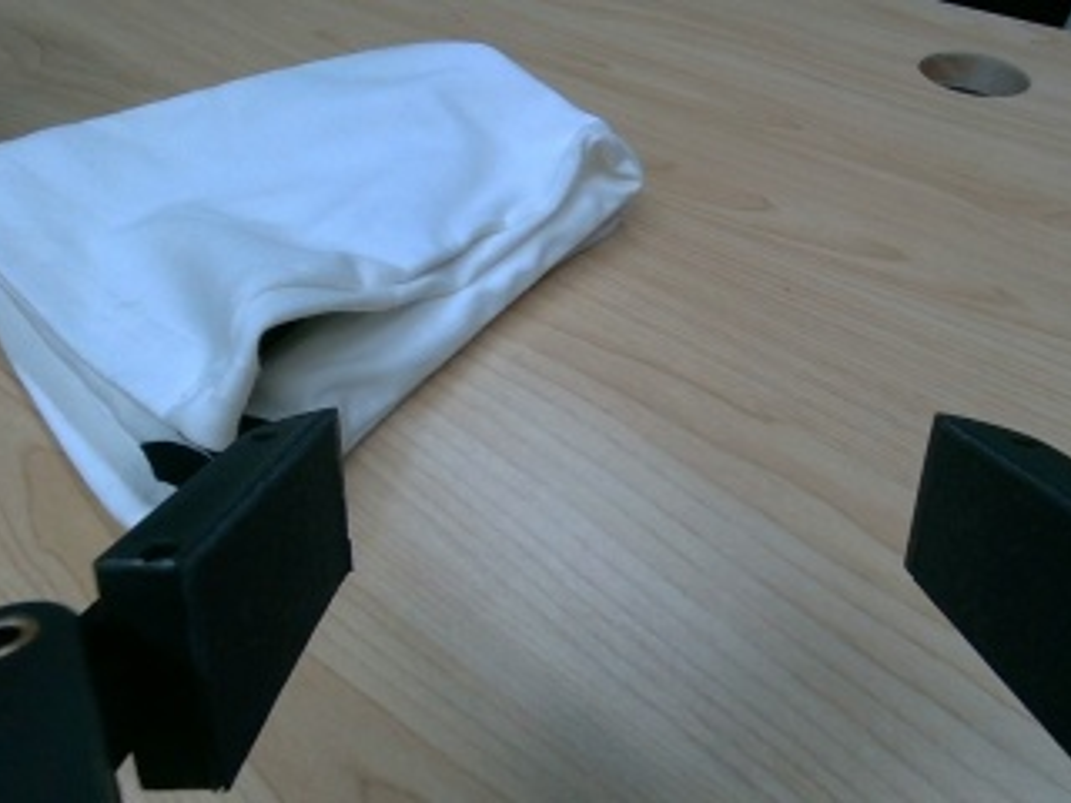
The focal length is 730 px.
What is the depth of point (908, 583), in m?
0.164
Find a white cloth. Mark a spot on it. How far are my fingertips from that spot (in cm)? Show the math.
Where the fingertips would meet: pixel (618, 443), depth ≈ 11.2 cm
White cloth: pixel (353, 192), depth ≈ 22.3 cm
Forward = object depth − fingertip depth = 22.3 − 11.2 = 11.1 cm
Right of the fingertips ≈ -7.3 cm
Down from the fingertips ≈ -7.1 cm
Straight-line distance = √(forward² + right² + down²) = √(11.1² + (-7.3)² + (-7.1)²) = 15.1 cm
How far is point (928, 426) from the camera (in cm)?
19.5
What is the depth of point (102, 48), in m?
0.357
